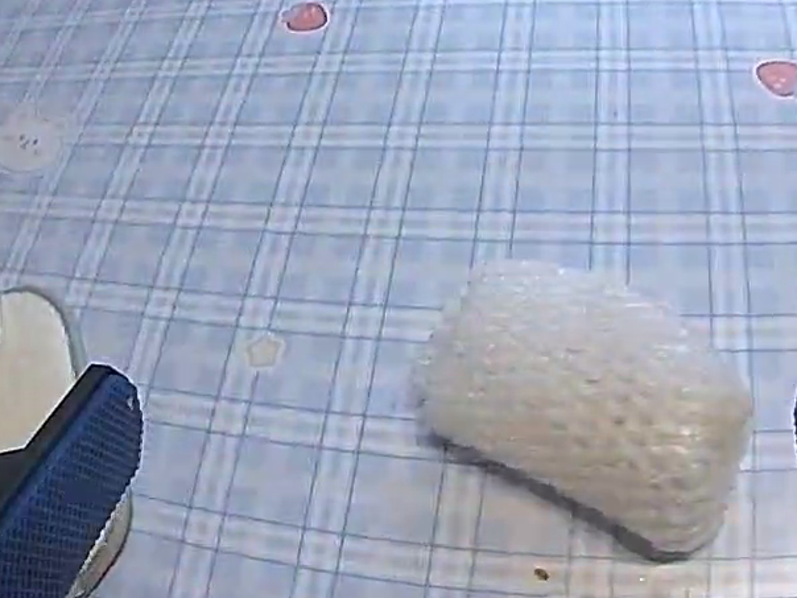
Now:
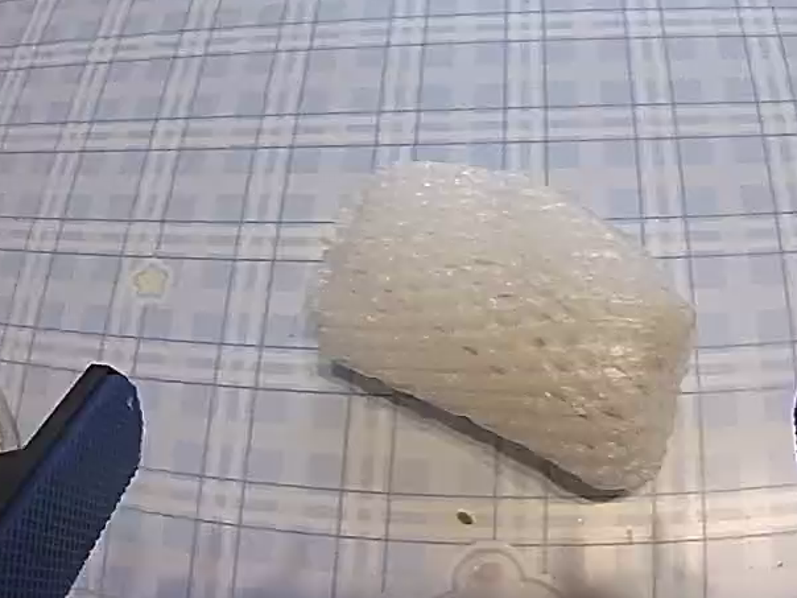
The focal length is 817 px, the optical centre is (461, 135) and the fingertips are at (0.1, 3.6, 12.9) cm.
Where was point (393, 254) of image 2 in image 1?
[494, 341]
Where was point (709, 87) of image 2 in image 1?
[775, 198]
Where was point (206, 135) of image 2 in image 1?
[317, 221]
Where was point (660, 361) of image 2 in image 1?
[722, 441]
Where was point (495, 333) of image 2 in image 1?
[580, 412]
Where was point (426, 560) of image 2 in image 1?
out of view
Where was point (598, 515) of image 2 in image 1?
[659, 575]
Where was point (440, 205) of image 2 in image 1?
[536, 300]
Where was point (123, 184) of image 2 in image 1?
[238, 261]
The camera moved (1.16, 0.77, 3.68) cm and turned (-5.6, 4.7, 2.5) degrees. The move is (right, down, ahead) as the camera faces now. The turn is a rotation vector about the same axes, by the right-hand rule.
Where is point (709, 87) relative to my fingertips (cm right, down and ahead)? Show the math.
Same point in image 1: (775, 198)
Lens distortion: too large to triangulate
Depth by eye ≈ 31.8 cm
Right of the camera ≈ 10.0 cm
Down from the camera ≈ -1.9 cm
Offset = (right, down, depth) - fingertips = (10.0, -1.9, 31.8) - (0.1, 3.6, 12.9) = (9.9, -5.5, 18.9) cm
Would the fingertips close on that exact spot? no
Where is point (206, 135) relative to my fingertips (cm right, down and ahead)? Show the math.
Same point in image 1: (317, 221)
Lens distortion: too large to triangulate
Depth by eye ≈ 33.5 cm
Right of the camera ≈ -10.8 cm
Down from the camera ≈ 0.0 cm
Offset = (right, down, depth) - fingertips = (-10.8, 0.0, 33.5) - (0.1, 3.6, 12.9) = (-10.9, -3.6, 20.6) cm
Would the fingertips close on that exact spot? no
